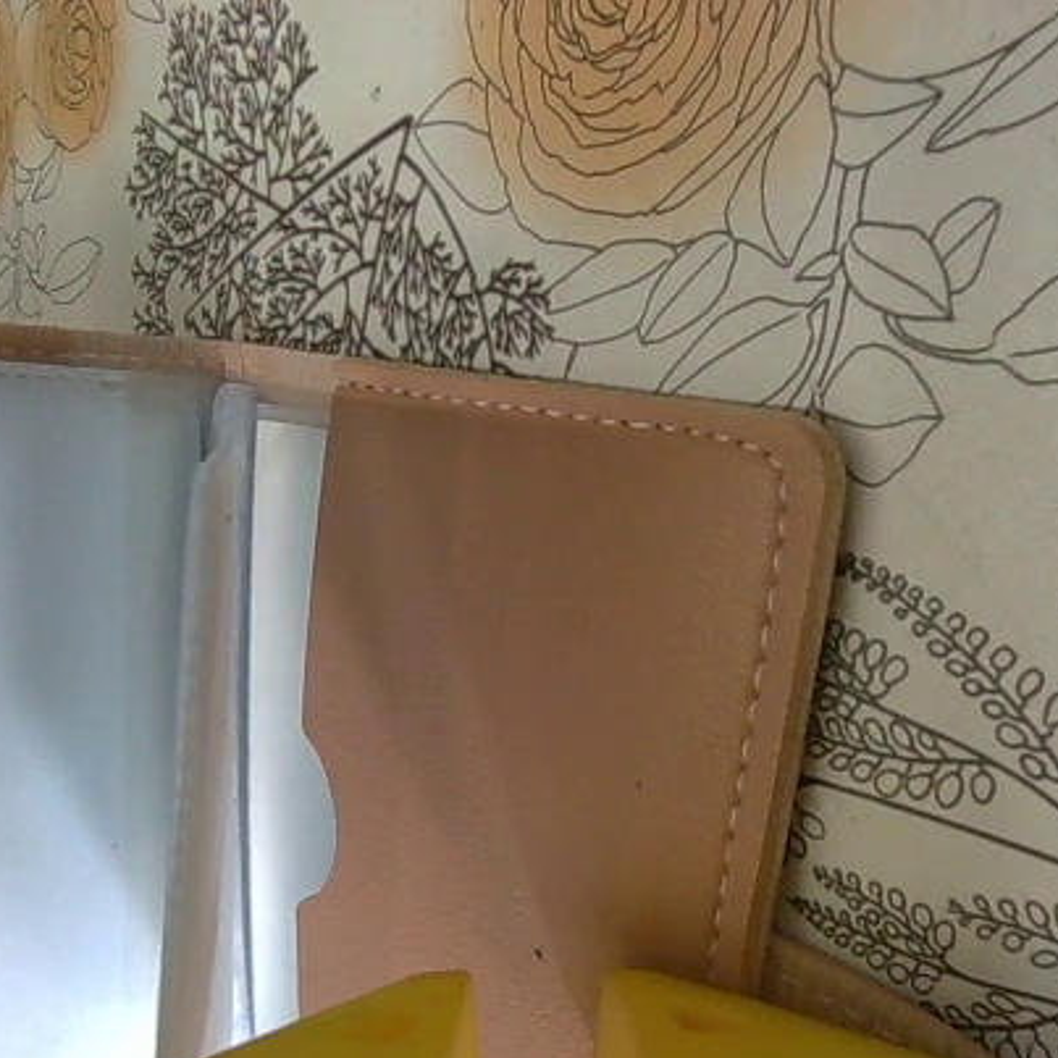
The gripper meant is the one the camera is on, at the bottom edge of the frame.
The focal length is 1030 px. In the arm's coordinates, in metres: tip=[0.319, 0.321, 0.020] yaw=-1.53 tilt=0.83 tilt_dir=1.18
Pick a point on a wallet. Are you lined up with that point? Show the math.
Wallet: at (166, 697)
Where the gripper would land, going straight down: (559, 1015)
Error right in the image ~ -0.050 m
Error up in the image ~ 0.025 m
Image right, in the arm's axes = (cos(yaw), sin(yaw)) = (cos(-1.53), sin(-1.53)) = (0.041, -0.999)
Image up, in the arm's axes = (-sin(yaw), cos(yaw)) = (0.999, 0.041)
Move = error right * image right + error up * image up = -0.050 * (0.041, -0.999) + 0.025 * (0.999, 0.041) = (0.023, 0.051) m
Goal = tip + move = (0.319, 0.321) + (0.023, 0.051) = (0.342, 0.372) m
Distance to move = sqrt(0.023**2 + 0.051**2) = 0.056 m
Lined up (within 0.02 m)? 0.056 >= 0.02, so no
